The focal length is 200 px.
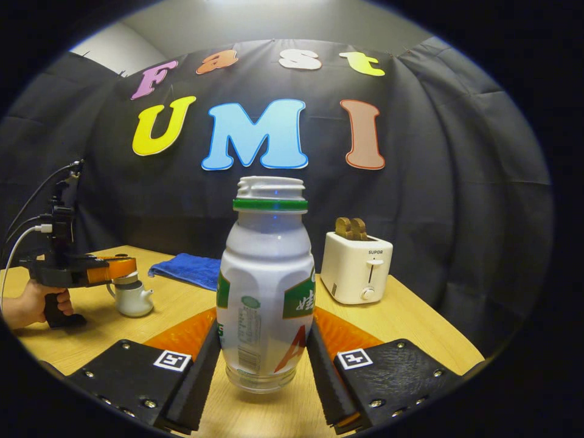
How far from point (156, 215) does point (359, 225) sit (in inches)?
28.07

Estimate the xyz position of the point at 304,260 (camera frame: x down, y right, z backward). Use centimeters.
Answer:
(2.2, 0.6, -8.8)

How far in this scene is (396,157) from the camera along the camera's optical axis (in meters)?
0.606

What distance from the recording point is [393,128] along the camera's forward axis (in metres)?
0.596

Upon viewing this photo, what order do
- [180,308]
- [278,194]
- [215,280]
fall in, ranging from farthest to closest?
[215,280]
[180,308]
[278,194]

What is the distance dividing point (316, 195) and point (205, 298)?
46.2 centimetres

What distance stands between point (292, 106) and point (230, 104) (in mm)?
234

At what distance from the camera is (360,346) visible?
74 millimetres

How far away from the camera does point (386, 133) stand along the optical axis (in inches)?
23.57

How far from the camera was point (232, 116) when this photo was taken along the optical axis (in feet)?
1.899

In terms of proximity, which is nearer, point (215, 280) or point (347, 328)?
point (347, 328)

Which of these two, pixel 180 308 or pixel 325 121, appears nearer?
pixel 180 308

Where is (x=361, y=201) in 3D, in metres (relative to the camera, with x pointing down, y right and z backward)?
(-0.068, 0.233, -0.619)

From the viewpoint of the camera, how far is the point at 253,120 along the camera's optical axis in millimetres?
585

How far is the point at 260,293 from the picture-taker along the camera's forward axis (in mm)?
77

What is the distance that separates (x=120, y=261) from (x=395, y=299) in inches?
24.36

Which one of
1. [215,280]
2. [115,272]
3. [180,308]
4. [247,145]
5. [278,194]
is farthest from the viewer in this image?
[247,145]

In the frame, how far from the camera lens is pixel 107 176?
57.3 cm

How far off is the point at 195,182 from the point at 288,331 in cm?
65.1

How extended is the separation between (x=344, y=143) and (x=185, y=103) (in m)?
0.659

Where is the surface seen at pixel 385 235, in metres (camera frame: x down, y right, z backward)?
(0.061, 0.332, -0.627)

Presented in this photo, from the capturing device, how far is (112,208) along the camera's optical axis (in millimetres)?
593

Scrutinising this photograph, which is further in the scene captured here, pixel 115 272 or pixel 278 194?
pixel 115 272
